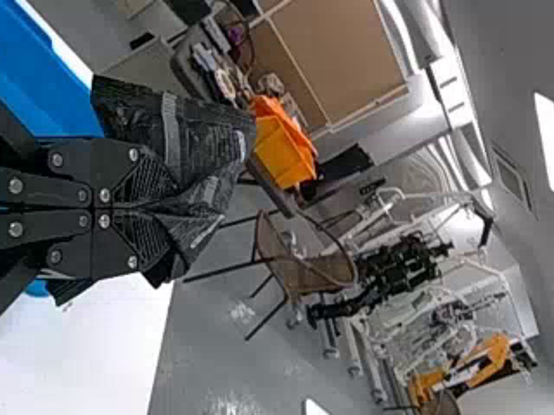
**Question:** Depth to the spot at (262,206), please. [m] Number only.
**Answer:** 3.59

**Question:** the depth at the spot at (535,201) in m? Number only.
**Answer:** 4.38

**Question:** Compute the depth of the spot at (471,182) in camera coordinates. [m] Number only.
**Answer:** 5.40

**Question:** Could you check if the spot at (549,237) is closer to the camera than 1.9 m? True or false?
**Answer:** False.

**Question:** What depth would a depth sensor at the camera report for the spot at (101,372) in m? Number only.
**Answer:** 0.42

